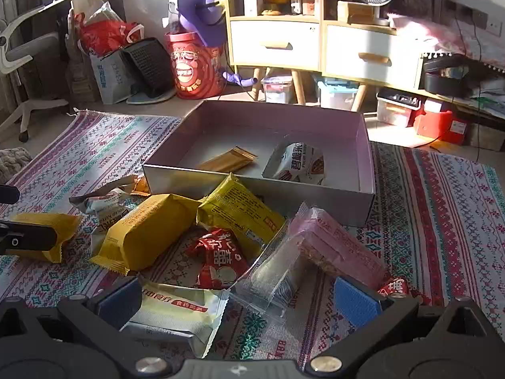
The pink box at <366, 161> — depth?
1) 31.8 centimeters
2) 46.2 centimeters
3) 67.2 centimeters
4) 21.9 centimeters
1

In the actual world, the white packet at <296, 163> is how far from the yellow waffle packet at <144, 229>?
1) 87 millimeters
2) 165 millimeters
2

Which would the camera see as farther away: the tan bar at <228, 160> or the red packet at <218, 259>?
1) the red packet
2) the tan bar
2

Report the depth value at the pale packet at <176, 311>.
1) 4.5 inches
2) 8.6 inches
2

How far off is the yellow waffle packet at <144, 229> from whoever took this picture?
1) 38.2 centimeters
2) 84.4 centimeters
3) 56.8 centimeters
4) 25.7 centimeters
4

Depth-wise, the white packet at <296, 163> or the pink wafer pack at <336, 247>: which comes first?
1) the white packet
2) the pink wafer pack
2

